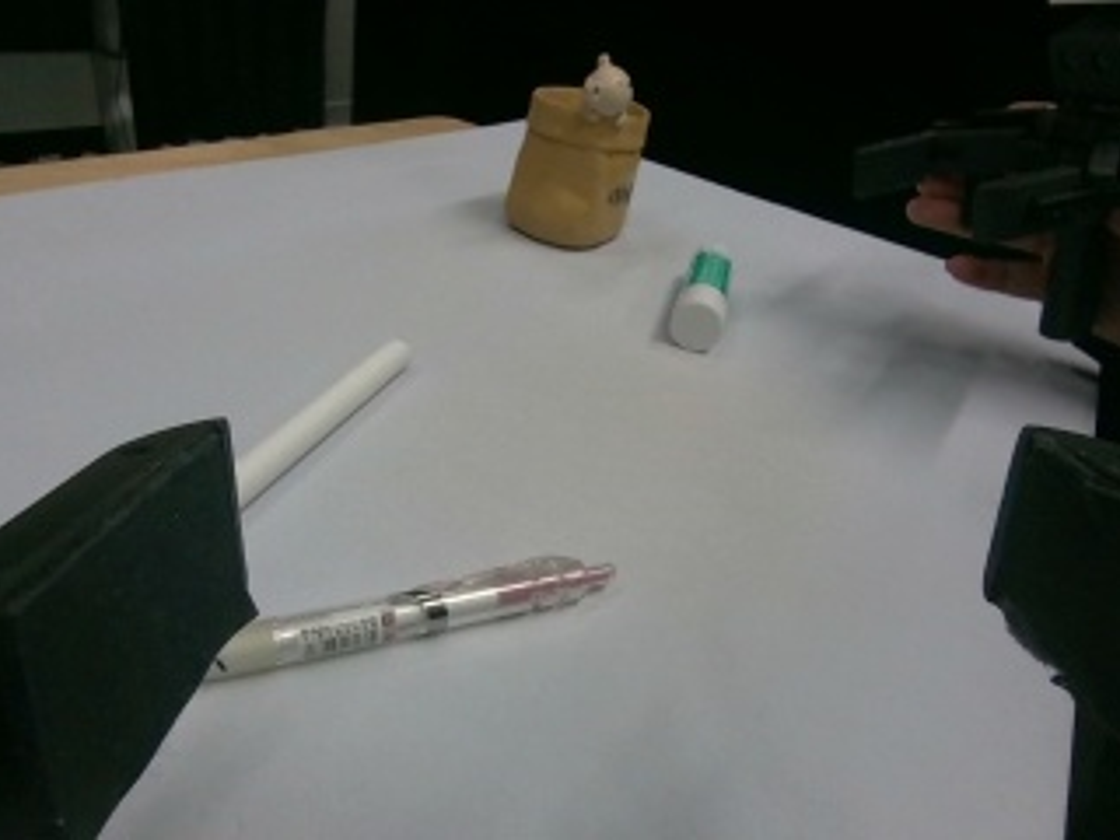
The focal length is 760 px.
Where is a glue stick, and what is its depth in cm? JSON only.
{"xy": [698, 309], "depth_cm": 36.3}
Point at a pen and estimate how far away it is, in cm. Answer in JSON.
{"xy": [540, 586], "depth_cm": 21.7}
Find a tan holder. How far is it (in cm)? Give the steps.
Pixel: (575, 166)
Endpoints: (557, 242), (589, 116)
Size in pixels = √((589 − 557)² + (242 − 116)²) = 130 px
Physical size ≈ 7.2 cm
Depth = focal length × physical size / size in pixels = 760 × 7.2 / 130 = 42.1 cm
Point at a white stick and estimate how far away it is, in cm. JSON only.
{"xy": [323, 414], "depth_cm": 26.1}
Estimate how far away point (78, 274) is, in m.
0.33
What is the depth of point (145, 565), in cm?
6.8
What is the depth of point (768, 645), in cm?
22.1
